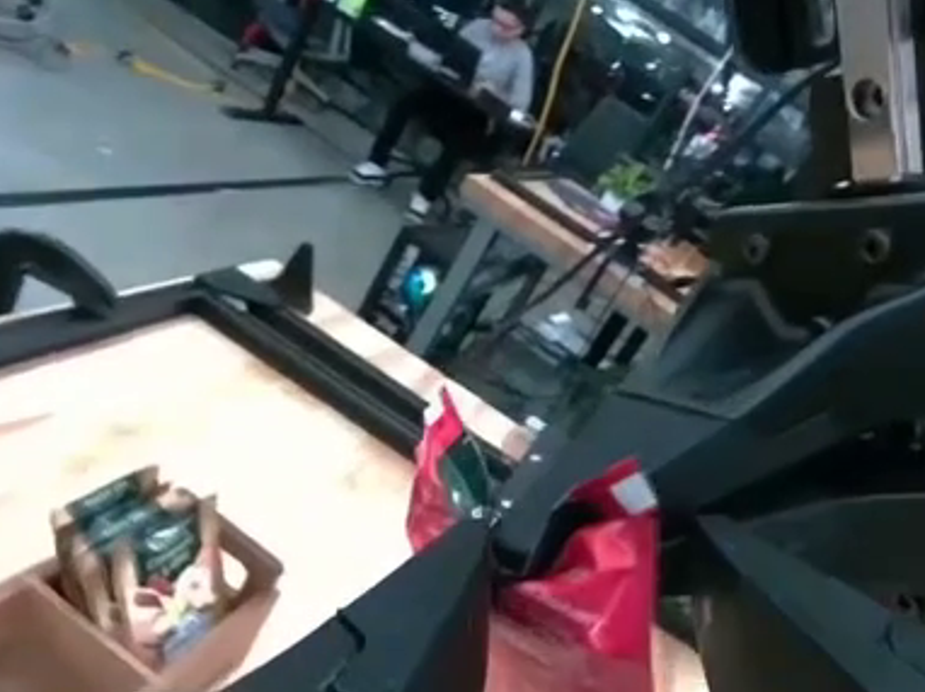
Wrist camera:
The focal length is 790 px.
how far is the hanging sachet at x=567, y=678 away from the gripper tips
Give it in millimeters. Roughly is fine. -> 18 mm
